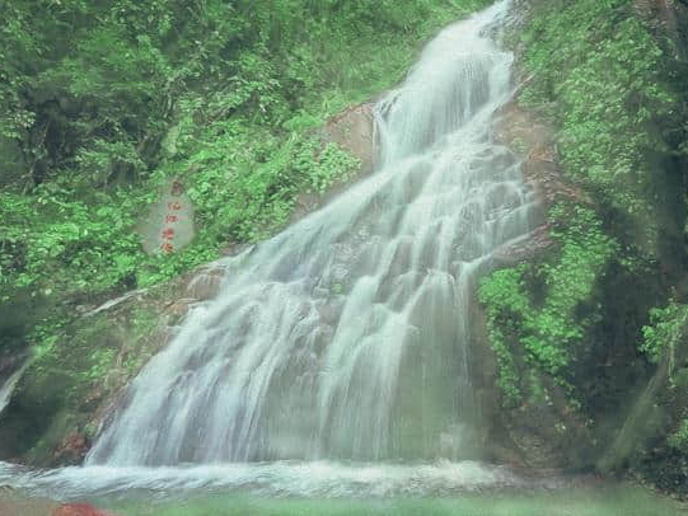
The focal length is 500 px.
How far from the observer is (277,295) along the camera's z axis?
22.3ft

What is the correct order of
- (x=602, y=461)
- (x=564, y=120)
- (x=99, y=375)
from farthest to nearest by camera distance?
(x=564, y=120), (x=99, y=375), (x=602, y=461)

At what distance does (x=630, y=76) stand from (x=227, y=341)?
656 cm

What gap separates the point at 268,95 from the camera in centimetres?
1012

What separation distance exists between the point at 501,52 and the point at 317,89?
3962 mm

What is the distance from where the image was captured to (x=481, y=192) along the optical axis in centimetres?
732

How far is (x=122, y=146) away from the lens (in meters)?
8.80

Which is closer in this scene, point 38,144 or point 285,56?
point 38,144

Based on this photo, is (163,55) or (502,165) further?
(163,55)

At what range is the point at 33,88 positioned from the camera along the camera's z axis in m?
8.42

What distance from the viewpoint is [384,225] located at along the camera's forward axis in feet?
24.7

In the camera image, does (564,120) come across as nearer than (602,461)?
No

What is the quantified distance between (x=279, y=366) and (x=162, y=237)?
11.4 ft

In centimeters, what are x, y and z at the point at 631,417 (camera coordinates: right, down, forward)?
(291, 162, 507)

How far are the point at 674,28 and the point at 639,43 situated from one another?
1.74ft

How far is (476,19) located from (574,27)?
492cm

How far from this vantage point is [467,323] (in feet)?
19.2

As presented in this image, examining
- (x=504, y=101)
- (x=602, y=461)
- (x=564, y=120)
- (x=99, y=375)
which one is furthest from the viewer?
(x=504, y=101)

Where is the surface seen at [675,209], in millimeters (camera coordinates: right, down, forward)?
(3894, -574, 5868)

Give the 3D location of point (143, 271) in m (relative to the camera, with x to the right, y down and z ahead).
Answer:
(-3.01, 0.20, 7.52)

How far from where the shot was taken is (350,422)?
18.4ft

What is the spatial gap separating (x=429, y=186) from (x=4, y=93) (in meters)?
6.89

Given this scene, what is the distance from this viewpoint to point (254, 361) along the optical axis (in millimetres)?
6086
